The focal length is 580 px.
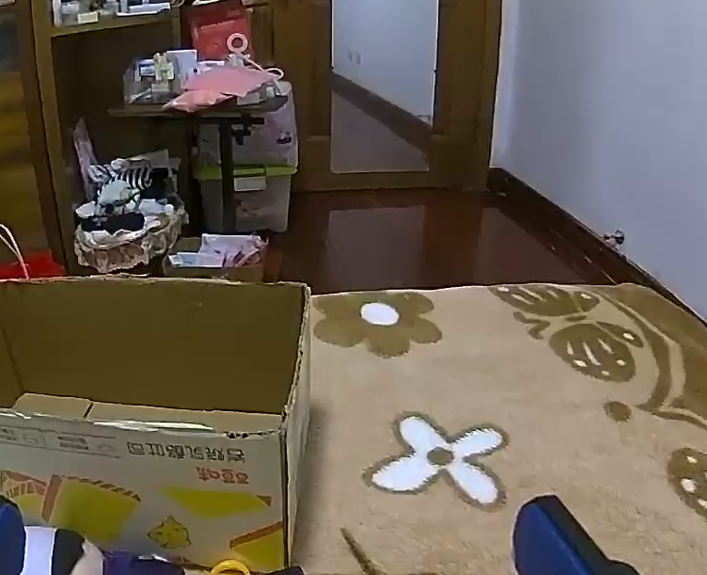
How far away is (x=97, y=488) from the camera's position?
26.6 centimetres

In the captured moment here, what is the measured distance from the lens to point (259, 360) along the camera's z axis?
394 mm

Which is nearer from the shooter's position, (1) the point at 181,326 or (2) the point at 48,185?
(1) the point at 181,326

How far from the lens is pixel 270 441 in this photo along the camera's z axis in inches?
9.85

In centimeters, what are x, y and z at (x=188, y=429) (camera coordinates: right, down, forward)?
(-7.3, 6.3, 24.6)

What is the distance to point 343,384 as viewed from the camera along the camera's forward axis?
453mm

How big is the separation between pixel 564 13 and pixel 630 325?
1.561 metres

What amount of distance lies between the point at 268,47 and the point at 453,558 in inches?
72.80

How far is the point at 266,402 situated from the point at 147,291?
0.383 feet

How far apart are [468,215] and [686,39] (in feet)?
3.469

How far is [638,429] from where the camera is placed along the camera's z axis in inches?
16.06

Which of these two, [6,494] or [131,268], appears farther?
[131,268]

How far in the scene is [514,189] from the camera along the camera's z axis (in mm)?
2184

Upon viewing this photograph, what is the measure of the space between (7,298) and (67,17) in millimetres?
1102

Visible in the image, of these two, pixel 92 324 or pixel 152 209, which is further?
pixel 152 209

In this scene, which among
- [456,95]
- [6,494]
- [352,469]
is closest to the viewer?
[6,494]

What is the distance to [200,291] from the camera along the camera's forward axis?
372mm

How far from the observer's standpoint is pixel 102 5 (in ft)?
4.209

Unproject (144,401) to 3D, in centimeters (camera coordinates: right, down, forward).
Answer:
(-15.9, 8.6, 41.6)

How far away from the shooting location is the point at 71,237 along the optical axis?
1.368m

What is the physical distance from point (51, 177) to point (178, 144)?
0.425 metres

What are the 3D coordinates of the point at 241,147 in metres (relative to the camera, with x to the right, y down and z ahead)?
(-0.305, -0.394, 1.570)

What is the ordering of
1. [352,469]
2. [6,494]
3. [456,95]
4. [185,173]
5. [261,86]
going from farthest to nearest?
[456,95], [185,173], [261,86], [352,469], [6,494]
